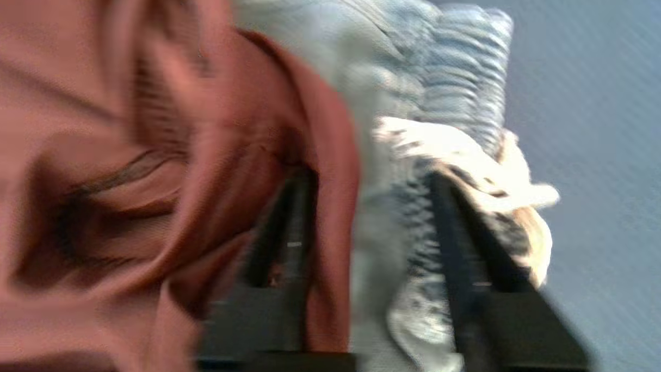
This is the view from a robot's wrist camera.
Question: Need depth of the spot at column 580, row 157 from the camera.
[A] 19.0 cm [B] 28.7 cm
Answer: A

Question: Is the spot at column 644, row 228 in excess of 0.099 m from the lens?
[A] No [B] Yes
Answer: B

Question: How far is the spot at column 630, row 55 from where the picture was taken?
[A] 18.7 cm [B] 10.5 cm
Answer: A

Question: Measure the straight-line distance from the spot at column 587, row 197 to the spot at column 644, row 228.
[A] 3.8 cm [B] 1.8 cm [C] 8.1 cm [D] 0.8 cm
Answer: A

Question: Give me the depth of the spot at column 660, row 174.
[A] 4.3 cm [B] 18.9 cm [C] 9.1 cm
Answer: B

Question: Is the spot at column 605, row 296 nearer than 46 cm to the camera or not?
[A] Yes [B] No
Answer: A

